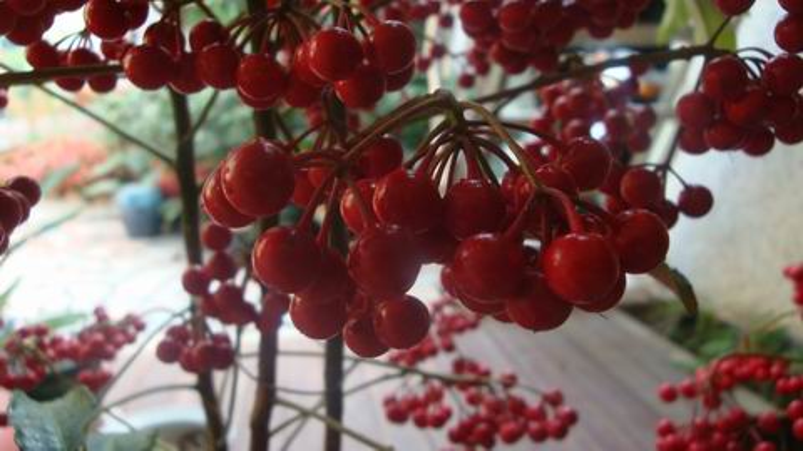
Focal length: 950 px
Q1. How far from the green leaf at x=676, y=286 is the red berry at x=258, y=177 in millimeters? Answer in JSON.
A1. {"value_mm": 56}

Q2. Distance of the brown stem at x=601, y=67 relative to the cluster of red berries at x=280, y=65 in millimeters? Answer in JSON.
A2. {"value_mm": 57}

Q3. Does the brown stem at x=601, y=67 or the red berry at x=258, y=177 sit farther from the camera? Answer in JSON.
A3. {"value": "brown stem"}

Q4. If I'm looking through this camera, how far away is the green leaf at x=676, y=286 in millimeters? Answer in JSON.
A4. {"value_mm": 120}

Q5. please estimate depth for the cluster of red berries at x=280, y=65
(in millimeters) Answer in JSON.
A5. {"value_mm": 121}

